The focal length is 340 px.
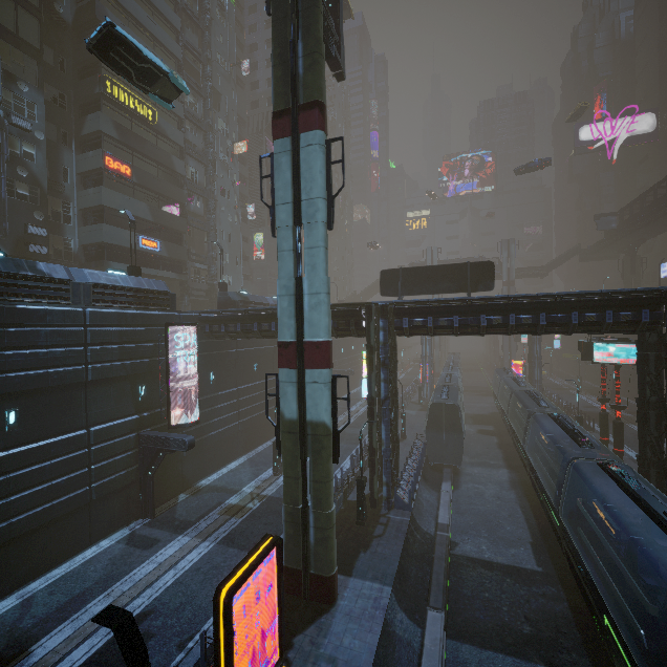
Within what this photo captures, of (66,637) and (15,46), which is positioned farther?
(15,46)

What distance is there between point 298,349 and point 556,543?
58.0 feet

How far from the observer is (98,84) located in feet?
89.1

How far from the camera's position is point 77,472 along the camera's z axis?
53.3 ft

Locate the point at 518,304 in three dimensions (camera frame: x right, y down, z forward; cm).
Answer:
(922, -143, 1667)

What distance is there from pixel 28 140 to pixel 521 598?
132ft

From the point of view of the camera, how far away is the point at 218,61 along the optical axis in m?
45.7

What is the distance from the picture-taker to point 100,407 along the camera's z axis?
57.3 ft

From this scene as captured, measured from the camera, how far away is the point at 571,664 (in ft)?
37.8

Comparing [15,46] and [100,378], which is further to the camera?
[15,46]

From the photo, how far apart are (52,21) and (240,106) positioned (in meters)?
29.0

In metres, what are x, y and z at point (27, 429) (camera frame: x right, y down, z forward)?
(-13.22, 4.15, 14.56)

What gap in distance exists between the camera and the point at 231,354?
27.2m

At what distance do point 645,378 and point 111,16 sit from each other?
46.6m

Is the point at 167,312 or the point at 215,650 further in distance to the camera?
the point at 167,312

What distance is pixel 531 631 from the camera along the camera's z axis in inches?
504

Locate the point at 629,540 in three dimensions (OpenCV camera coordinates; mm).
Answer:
(8934, 6246, 10085)

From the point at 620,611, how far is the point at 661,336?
38.2 ft

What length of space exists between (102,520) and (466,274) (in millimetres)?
25765

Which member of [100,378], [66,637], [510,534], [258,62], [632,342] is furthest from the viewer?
[258,62]

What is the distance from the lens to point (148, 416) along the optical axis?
1991 centimetres

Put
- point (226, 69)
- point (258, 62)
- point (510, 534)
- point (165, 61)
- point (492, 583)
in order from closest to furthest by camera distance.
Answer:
point (492, 583), point (510, 534), point (165, 61), point (226, 69), point (258, 62)

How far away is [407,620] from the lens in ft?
43.0
